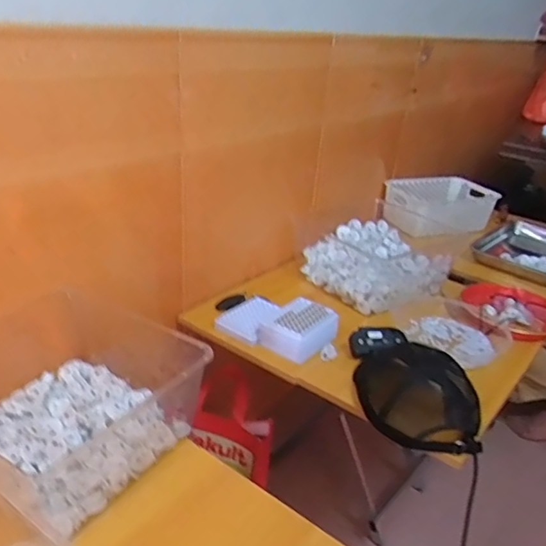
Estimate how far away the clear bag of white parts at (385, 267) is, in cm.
120.9
